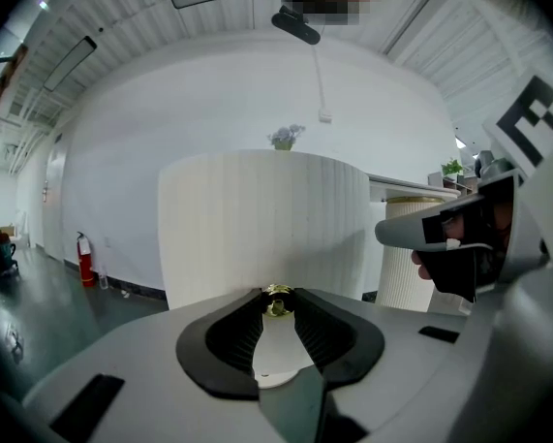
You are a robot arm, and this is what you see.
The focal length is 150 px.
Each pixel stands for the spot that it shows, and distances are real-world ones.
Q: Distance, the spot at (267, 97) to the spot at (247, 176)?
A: 108.4 centimetres
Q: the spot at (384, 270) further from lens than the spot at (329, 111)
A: no
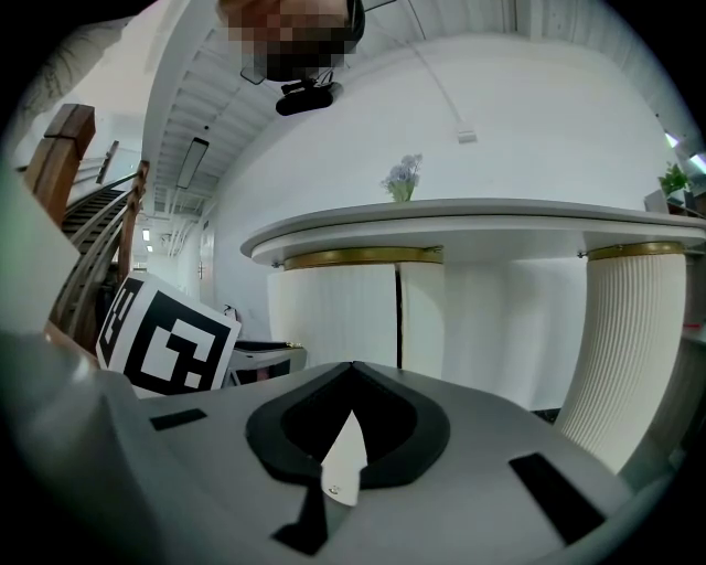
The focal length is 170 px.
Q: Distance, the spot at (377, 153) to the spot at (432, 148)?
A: 28.2 centimetres
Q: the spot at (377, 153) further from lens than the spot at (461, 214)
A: yes
